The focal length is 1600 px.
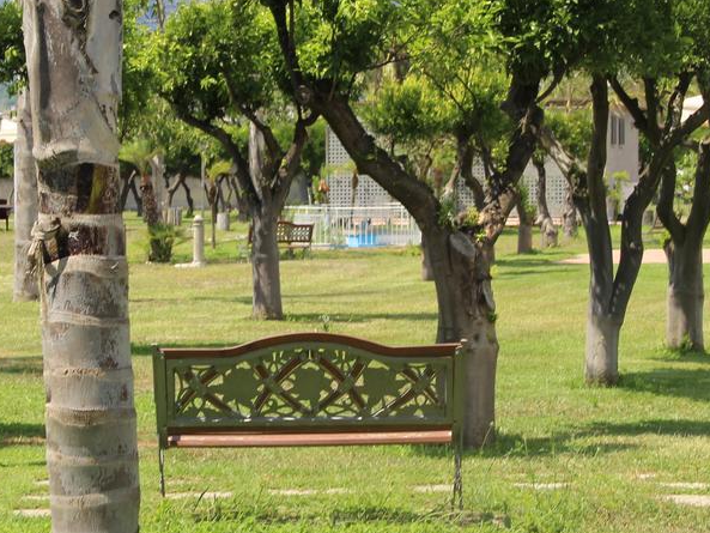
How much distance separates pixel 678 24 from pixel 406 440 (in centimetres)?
706

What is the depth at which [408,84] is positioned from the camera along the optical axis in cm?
2989

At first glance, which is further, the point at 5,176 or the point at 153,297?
the point at 5,176

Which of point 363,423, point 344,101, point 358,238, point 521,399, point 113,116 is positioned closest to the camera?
point 113,116

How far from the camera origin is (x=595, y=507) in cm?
824

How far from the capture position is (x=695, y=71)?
633 inches

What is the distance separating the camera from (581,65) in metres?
12.8

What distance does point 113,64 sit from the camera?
183 inches

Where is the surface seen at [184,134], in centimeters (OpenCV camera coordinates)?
(-481, -373, 4506)

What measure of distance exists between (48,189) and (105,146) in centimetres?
22

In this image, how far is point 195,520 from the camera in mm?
8127

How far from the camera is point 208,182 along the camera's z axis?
215ft

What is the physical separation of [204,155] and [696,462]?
3906 centimetres

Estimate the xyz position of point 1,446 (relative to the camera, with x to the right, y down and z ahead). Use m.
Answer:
(-2.48, 1.26, 11.24)

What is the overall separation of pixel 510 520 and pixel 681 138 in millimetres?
7643

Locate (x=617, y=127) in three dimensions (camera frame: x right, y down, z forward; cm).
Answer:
(920, -488, 5609)

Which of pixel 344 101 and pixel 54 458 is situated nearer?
pixel 54 458

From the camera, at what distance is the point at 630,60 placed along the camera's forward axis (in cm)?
1301

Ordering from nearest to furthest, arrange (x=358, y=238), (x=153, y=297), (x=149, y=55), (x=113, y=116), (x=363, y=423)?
(x=113, y=116), (x=363, y=423), (x=149, y=55), (x=153, y=297), (x=358, y=238)

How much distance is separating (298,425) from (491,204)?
348cm

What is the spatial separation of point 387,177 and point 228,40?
1067 centimetres

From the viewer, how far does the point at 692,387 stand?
14.8 metres

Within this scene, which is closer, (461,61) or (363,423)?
(363,423)
